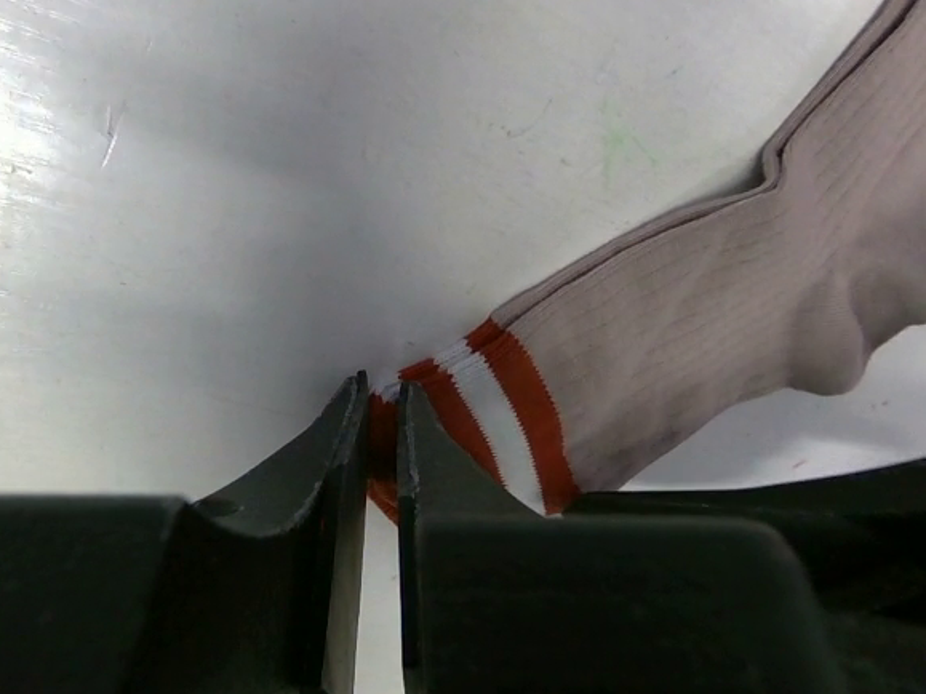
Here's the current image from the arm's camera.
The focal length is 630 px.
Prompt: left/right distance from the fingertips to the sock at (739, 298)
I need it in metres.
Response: Right 0.101 m.

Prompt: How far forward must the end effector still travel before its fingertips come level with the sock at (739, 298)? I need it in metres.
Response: 0.041 m.

